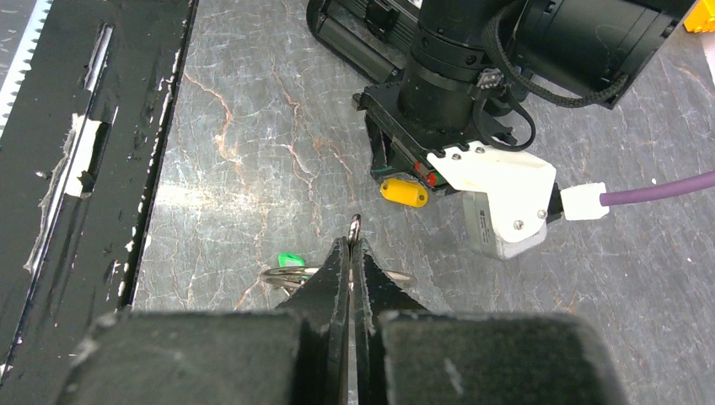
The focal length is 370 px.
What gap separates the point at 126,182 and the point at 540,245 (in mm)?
399

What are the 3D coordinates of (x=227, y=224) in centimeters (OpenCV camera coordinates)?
(-11.1, 1.8, 31.6)

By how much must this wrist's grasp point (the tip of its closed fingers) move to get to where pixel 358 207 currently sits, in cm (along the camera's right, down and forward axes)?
(0.4, -1.3, 19.8)

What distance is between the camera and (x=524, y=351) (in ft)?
0.104

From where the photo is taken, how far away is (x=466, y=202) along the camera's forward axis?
220mm

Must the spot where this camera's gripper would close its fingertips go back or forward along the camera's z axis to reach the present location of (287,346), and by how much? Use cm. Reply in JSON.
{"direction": "back", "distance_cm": 11.7}

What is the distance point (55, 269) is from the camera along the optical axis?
0.276 metres

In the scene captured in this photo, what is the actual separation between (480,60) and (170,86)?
0.923 feet

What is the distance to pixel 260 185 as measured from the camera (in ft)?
1.090

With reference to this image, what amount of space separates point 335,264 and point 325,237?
0.222 meters

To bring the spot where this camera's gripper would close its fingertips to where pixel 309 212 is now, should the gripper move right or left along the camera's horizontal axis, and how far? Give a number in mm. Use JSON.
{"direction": "left", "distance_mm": 41}

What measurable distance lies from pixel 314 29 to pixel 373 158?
6.31 inches

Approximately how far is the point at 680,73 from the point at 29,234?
0.779 meters

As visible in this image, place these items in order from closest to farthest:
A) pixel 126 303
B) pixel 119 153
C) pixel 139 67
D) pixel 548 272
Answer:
pixel 126 303, pixel 119 153, pixel 139 67, pixel 548 272

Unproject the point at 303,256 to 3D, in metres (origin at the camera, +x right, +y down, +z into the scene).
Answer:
(-0.046, 0.046, 0.323)

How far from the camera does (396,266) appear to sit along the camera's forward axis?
1.112 ft

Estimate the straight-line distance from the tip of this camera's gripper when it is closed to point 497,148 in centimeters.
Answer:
13.4

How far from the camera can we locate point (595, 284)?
382mm

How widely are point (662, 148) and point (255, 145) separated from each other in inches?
19.74

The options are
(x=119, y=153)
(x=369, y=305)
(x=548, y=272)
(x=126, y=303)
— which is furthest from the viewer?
(x=548, y=272)

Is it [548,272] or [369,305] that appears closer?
[369,305]

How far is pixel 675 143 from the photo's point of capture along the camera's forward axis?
47.1cm

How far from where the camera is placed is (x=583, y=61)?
162mm

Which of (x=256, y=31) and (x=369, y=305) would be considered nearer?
(x=369, y=305)

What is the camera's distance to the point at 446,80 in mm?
210

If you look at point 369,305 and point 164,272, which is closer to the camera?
point 369,305

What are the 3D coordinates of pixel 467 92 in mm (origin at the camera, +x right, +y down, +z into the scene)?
(66, -66, 214)
